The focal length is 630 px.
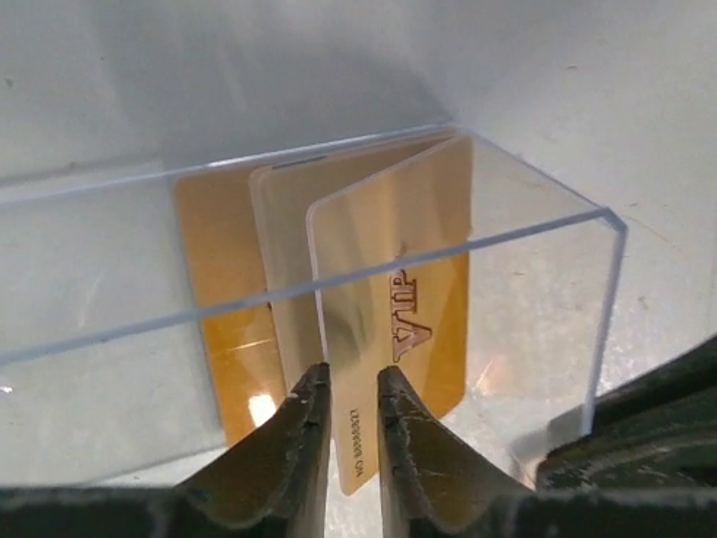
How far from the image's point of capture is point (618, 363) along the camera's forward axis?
0.755 feet

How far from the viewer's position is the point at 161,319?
6.22 inches

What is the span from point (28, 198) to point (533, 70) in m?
0.124

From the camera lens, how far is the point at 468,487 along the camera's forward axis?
0.077 metres

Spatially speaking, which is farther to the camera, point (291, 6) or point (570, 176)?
point (570, 176)

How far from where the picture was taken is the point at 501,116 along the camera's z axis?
0.166m

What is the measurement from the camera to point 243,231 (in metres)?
0.154

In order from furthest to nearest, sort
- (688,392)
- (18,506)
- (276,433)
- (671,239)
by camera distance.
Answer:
1. (671,239)
2. (688,392)
3. (276,433)
4. (18,506)

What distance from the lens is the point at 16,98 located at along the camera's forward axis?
128mm

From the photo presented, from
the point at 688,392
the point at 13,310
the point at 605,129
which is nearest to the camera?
the point at 688,392

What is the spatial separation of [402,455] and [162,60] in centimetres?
9.5

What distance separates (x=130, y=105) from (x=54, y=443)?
0.095m

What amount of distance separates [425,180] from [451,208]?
12 millimetres

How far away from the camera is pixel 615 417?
0.440ft

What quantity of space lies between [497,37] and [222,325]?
9.9 centimetres

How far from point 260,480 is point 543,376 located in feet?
0.524

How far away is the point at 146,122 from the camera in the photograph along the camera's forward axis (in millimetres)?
138

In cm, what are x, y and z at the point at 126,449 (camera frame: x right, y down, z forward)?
(-6.6, 5.1, 17.6)

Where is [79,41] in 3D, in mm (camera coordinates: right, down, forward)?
(-56, -45, 127)

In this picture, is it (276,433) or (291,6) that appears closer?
(276,433)

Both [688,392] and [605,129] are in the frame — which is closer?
[688,392]

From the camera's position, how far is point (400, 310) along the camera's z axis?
0.543ft

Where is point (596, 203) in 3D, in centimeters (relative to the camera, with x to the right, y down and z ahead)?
(7.1, -1.9, 18.9)
